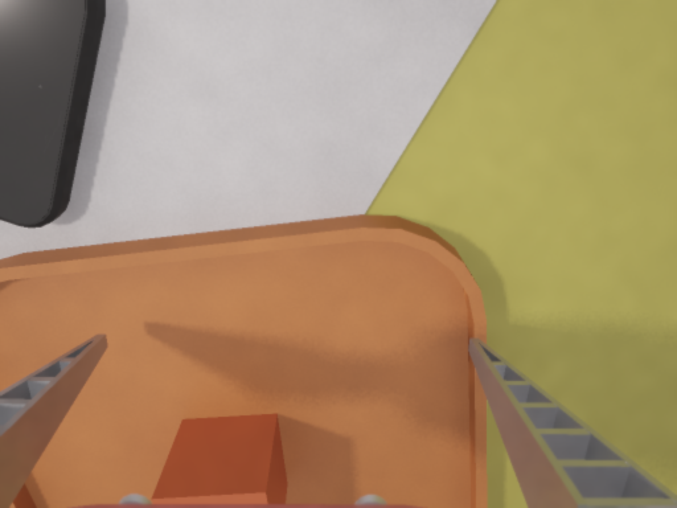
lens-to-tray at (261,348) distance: 15.8 centimetres.
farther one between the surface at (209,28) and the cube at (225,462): The cube at (225,462).
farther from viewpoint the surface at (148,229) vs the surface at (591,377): The surface at (591,377).
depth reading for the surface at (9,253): 14.8 centimetres.
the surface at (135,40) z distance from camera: 12.6 centimetres.
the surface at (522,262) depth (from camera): 15.2 centimetres.
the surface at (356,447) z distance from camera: 17.4 centimetres.
